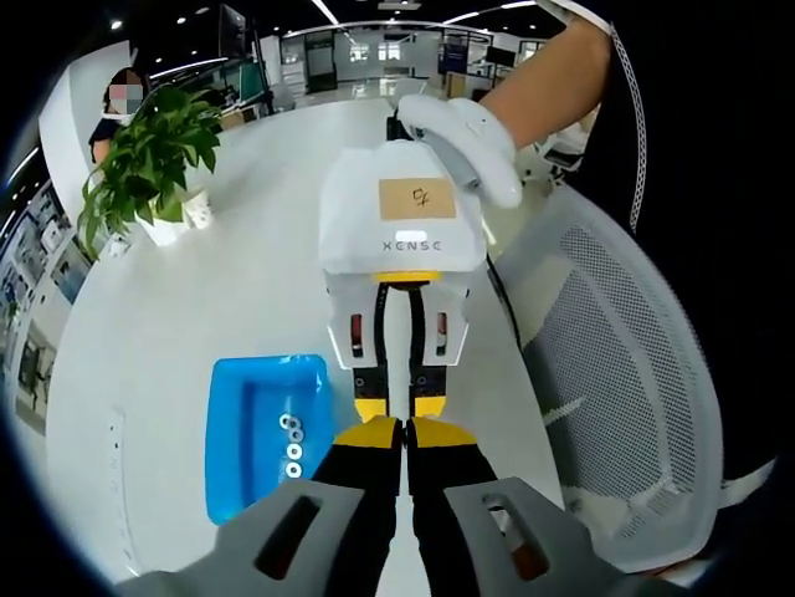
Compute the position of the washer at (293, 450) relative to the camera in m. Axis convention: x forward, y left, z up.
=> [0.209, 0.106, -0.146]
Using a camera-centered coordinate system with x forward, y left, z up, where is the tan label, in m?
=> [0.083, -0.001, 0.034]
